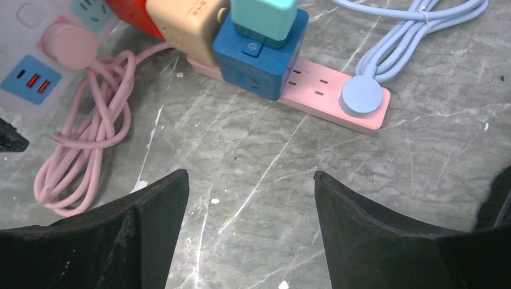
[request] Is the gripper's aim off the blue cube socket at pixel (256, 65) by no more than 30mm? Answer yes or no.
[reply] Yes
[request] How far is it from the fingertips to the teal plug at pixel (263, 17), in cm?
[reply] 10.3cm
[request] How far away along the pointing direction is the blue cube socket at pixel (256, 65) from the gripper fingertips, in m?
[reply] 0.089m
